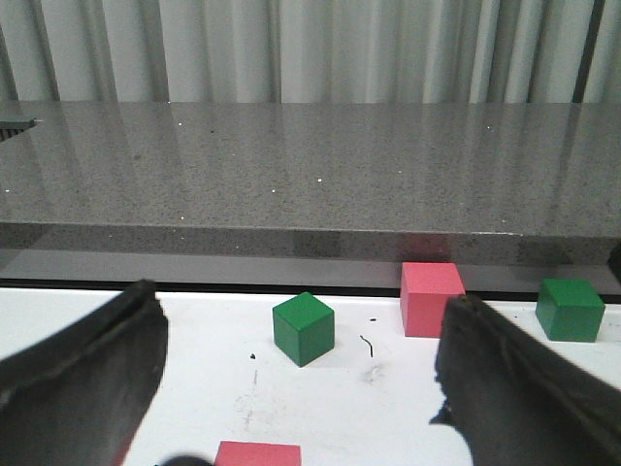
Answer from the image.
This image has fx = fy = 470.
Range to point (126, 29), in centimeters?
I'd say 111.1 cm.
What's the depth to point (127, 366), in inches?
Estimated at 3.6 in.
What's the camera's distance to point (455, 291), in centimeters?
Estimated at 50.3 cm.
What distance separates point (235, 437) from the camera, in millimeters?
Its depth is about 420 mm.
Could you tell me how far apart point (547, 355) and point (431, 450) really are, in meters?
Estimated: 0.376 m.
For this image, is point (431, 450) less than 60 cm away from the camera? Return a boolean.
True
